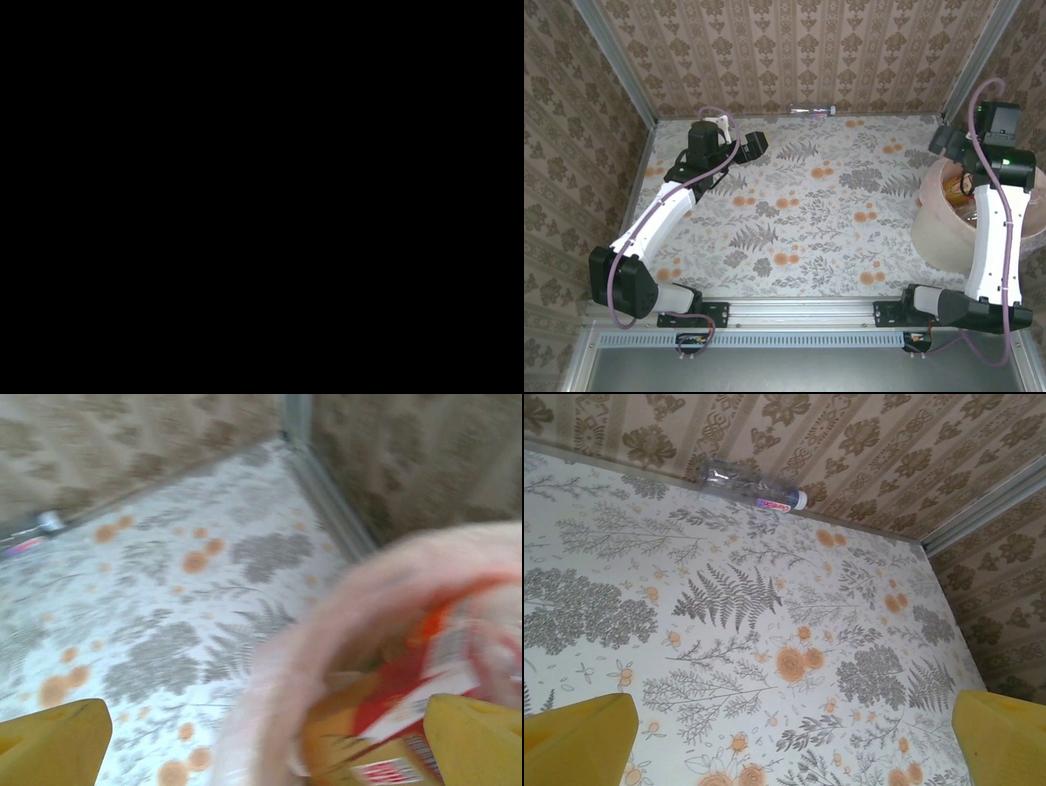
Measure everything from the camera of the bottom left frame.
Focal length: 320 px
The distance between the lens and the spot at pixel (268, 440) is 24 inches.
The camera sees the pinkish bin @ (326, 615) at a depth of 6 inches.
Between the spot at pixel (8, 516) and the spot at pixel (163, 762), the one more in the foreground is the spot at pixel (163, 762).
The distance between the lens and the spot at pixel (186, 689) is 18 inches.
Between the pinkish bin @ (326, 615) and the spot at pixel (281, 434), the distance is 22 inches.
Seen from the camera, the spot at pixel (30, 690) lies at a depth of 18 inches.
